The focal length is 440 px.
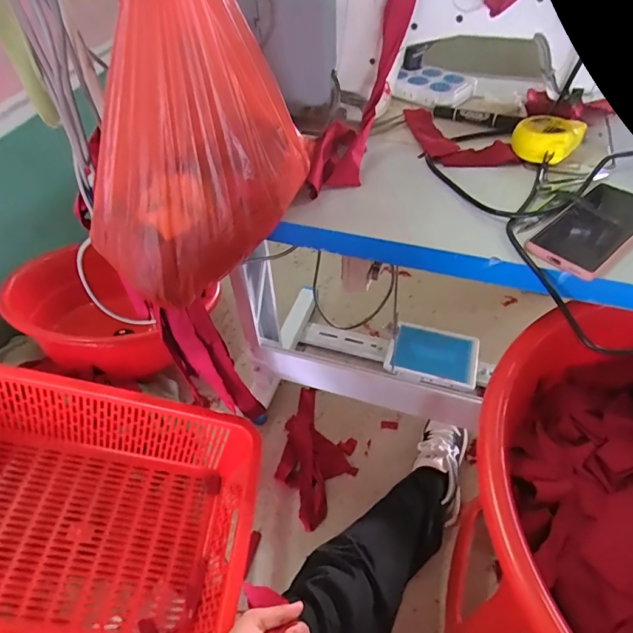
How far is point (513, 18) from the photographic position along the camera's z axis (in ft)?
1.74

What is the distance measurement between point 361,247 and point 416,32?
291 mm

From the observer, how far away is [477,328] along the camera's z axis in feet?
4.55

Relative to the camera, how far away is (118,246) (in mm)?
507

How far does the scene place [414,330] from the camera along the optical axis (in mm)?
1249

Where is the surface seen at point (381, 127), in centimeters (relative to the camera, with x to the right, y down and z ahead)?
(9.9, -28.7, 67.4)

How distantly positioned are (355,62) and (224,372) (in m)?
0.58

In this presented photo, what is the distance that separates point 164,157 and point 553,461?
0.53 meters

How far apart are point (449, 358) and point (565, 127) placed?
2.447 ft

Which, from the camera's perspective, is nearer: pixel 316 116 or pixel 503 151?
pixel 503 151

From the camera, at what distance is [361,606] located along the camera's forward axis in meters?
0.66

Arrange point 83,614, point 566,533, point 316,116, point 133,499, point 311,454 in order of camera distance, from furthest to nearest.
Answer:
point 311,454, point 133,499, point 83,614, point 316,116, point 566,533

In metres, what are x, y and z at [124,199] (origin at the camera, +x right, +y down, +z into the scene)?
(-0.205, -0.125, 0.472)

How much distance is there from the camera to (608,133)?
638 mm

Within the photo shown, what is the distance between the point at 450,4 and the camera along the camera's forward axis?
1.759ft

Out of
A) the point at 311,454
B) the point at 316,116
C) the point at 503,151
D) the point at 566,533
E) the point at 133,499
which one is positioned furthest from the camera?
the point at 311,454

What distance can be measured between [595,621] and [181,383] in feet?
3.50

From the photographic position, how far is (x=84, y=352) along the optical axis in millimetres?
1031

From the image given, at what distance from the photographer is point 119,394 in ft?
3.01

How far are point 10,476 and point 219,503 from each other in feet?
1.45

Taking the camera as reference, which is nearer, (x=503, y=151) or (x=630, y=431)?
(x=630, y=431)

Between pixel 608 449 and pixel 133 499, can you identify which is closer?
pixel 608 449

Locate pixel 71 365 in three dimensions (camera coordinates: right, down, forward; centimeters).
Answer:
(-59.2, 11.8, 107.2)
